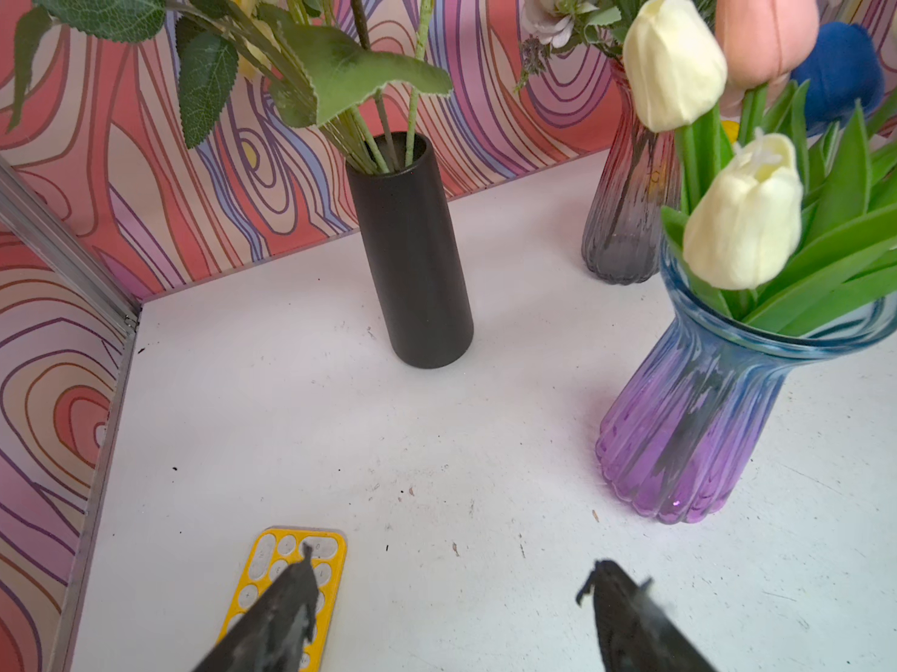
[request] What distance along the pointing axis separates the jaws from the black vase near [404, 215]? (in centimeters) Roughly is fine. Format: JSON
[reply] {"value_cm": 27}
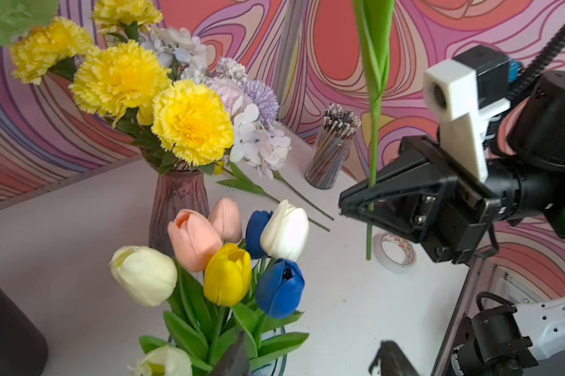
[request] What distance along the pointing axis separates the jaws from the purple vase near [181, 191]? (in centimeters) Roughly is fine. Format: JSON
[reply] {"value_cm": 33}
